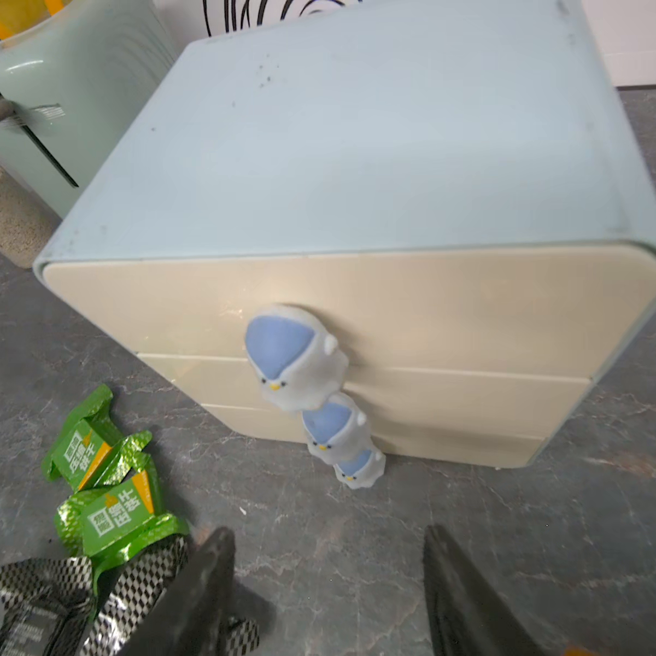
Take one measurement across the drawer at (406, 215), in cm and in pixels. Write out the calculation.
Physical size ≈ 20.4 cm
Edge pixels: (187, 48), (608, 369)
Size in the image = √((608 − 187)² + (369 − 48)²) = 529 px
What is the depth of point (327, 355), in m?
0.103
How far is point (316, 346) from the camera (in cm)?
9.8
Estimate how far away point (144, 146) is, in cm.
13.4
